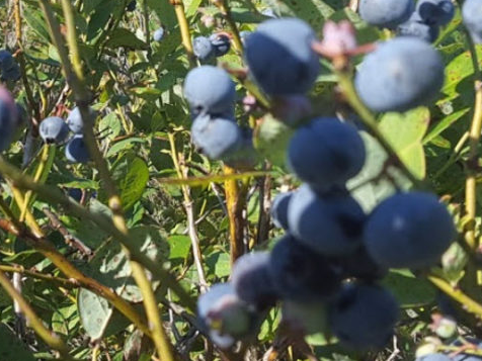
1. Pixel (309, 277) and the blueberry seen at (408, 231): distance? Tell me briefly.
About 2.2 centimetres, straight-line.
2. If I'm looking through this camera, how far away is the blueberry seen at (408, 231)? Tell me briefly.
It's about 22.0 centimetres away.
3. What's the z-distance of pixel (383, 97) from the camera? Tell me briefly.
Pixel (383, 97) sits about 23.6 centimetres away.
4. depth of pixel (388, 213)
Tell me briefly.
Its depth is about 22.3 centimetres.
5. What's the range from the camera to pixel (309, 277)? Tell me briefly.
23.2 centimetres or so.
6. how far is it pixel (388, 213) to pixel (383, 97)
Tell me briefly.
Somewhere around 2.3 centimetres.
